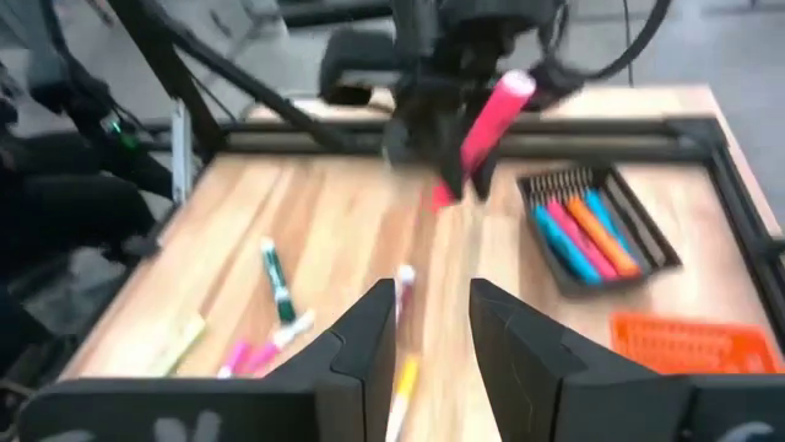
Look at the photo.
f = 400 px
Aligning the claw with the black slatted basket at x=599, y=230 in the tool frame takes 21 centimetres right and 10 centimetres down.
